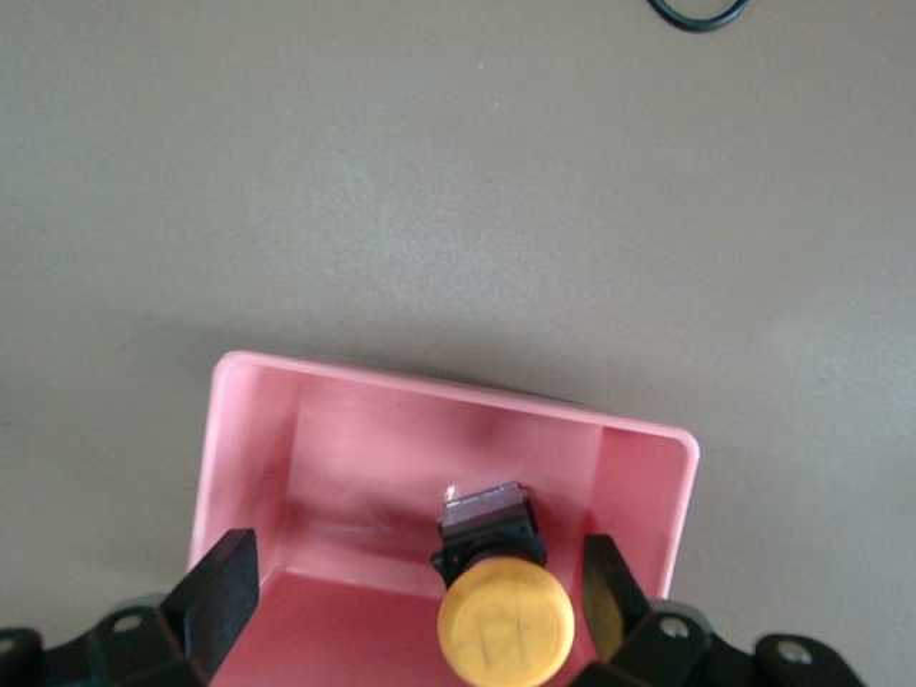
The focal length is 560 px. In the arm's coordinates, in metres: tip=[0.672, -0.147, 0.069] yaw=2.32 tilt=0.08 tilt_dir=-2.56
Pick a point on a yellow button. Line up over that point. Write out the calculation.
Yellow button: pixel (507, 623)
Where the gripper would land: (432, 482)
Offset right in the picture ≈ 0.023 m
Offset up in the picture ≈ -0.018 m
Picture right, in the arm's axes = (cos(yaw), sin(yaw)) = (cos(2.32), sin(2.32)) = (-0.681, 0.732)
Picture up, in the arm's axes = (-sin(yaw), cos(yaw)) = (-0.732, -0.681)
Move = offset right × picture right + offset up × picture up = 0.023 × (-0.681, 0.732) + (-0.018) × (-0.732, -0.681) = (-0.002, 0.029) m
Goal = tip + move = (0.672, -0.147) + (-0.002, 0.029) = (0.670, -0.118) m
Distance to move = √((-0.002)² + 0.029²) = 0.029 m
Already lined up (within 0.02 m)? 0.029 ≥ 0.02, so no
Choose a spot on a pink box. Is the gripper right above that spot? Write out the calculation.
Pink box: pixel (335, 458)
Where the gripper would land: (432, 482)
Offset right in the picture ≈ -0.039 m
Offset up in the picture ≈ 0.011 m
Picture right, in the arm's axes = (cos(yaw), sin(yaw)) = (cos(2.32), sin(2.32)) = (-0.681, 0.732)
Picture up, in the arm's axes = (-sin(yaw), cos(yaw)) = (-0.732, -0.681)
Move = offset right × picture right + offset up × picture up = -0.039 × (-0.681, 0.732) + 0.011 × (-0.732, -0.681) = (0.019, -0.036) m
Goal = tip + move = (0.672, -0.147) + (0.019, -0.036) = (0.691, -0.183) m
Distance to move = √(0.019² + (-0.036)²) = 0.041 m
Lined up (within 0.02 m)? 0.041 ≥ 0.02, so no
